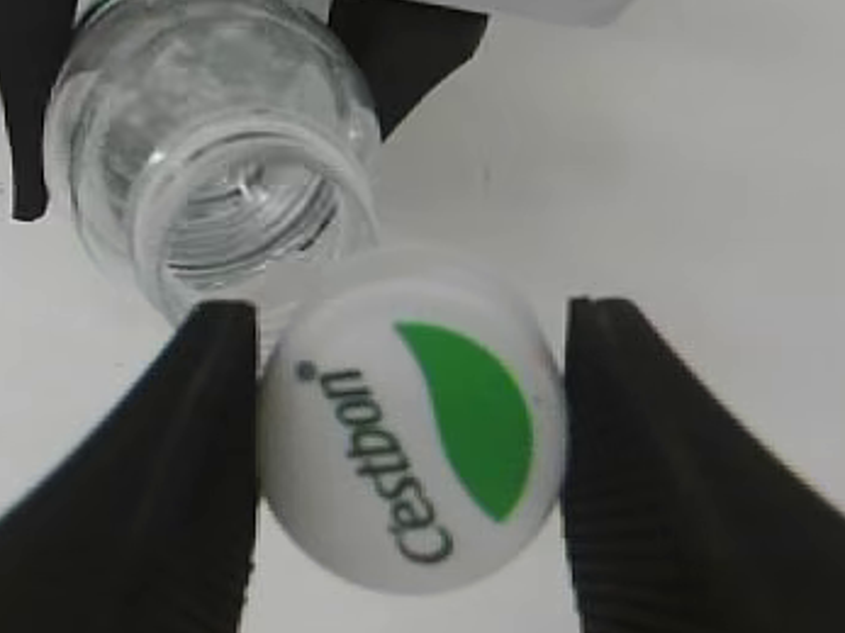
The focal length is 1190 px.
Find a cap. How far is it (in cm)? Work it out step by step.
Location: (415, 427)
Endpoints: (412, 249), (412, 595)
Apparent size = 595 - 249 = 346 px
Actual size ~ 3.1 cm
Depth = focal length * actual size / apparent size = 1190 * 3.1 / 346 = 10.7 cm
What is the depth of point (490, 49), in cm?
32.8
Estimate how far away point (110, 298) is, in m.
0.314
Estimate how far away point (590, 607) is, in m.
0.109
